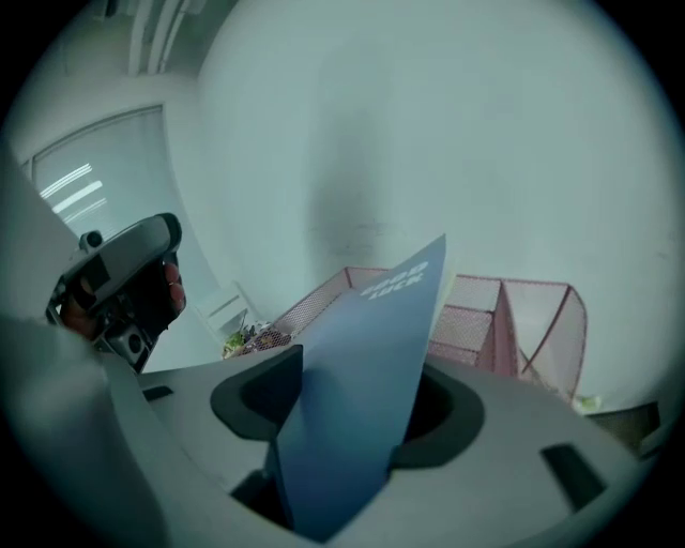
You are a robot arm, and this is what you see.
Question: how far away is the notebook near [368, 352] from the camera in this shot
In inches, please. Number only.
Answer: 3.3

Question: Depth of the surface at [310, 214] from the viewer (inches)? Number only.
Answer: 19.9

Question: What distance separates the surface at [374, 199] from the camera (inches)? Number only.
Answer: 15.4

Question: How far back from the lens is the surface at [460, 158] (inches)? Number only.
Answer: 9.7

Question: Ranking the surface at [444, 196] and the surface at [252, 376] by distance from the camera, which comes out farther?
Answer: surface at [444, 196]

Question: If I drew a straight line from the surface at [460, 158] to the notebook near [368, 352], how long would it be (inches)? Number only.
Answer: 15.3

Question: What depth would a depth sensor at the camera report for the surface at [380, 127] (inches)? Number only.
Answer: 11.5

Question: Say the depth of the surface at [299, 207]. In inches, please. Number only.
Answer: 20.2

